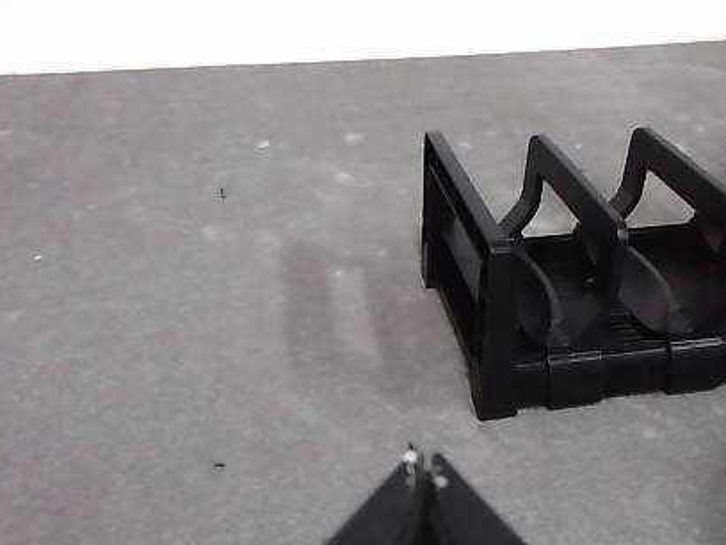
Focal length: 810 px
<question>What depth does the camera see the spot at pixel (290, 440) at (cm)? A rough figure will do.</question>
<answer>The depth is 31 cm.</answer>
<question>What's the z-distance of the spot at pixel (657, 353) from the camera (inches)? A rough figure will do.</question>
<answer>Its depth is about 13 in.</answer>
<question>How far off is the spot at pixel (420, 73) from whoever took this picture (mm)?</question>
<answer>About 727 mm.</answer>
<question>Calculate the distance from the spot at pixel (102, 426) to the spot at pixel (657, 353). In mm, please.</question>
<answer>Straight line: 224 mm.</answer>
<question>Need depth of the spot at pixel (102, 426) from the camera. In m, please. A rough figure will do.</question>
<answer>The camera is 0.32 m from the spot at pixel (102, 426).</answer>
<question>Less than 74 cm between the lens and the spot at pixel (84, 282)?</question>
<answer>yes</answer>
